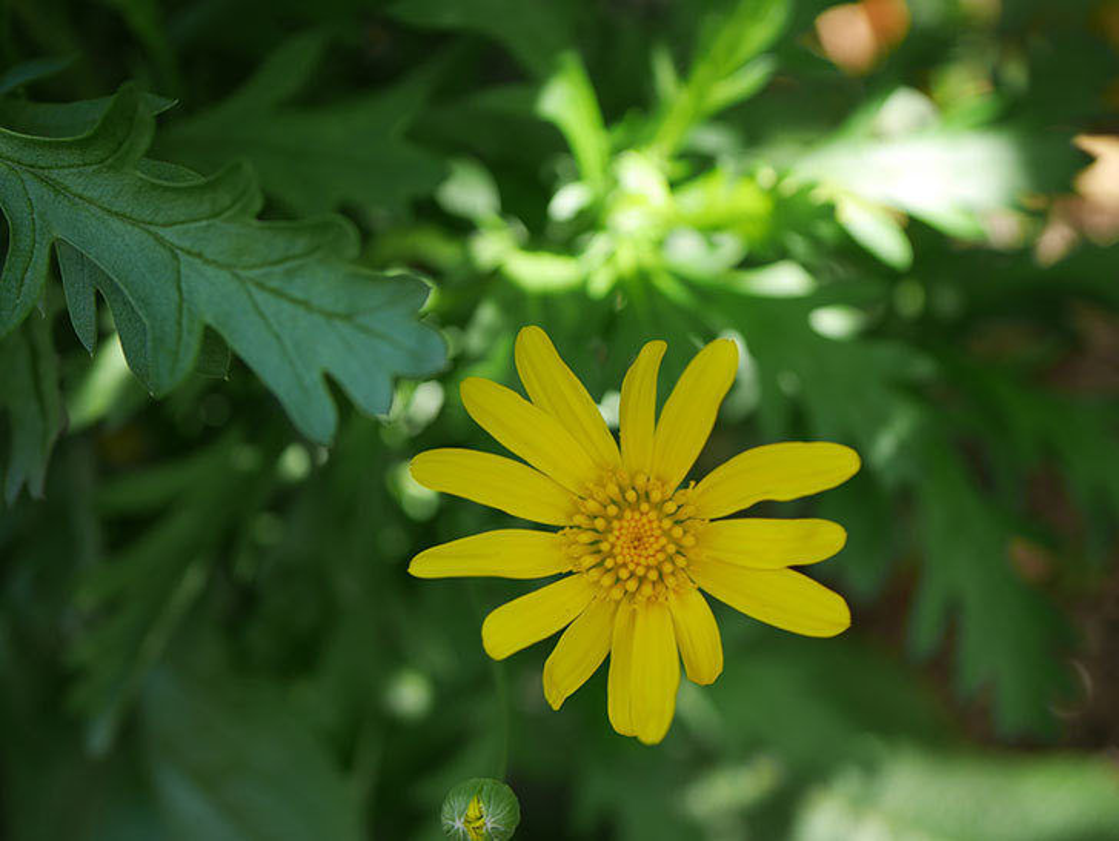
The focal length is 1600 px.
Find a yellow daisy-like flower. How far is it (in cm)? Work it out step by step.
Location: (634, 528)
Opposite edges: (428, 451), (849, 617)
Span in the image = √((849 - 428)² + (617 - 451)²) = 453 px
True span ≈ 5.0 cm
Depth = focal length × true span / span in the image = 1600 × 5.0 / 453 = 17.7 cm
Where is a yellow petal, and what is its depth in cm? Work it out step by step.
Location: (775, 597)
Opposite edges: (689, 569), (850, 621)
Span in the image = √((850 - 689)² + (621 - 569)²) = 169 px
True span ≈ 1.8 cm
Depth = focal length × true span / span in the image = 1600 × 1.8 / 169 = 17.0 cm
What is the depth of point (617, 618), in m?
0.178
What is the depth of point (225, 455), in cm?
25.2
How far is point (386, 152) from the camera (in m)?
0.236
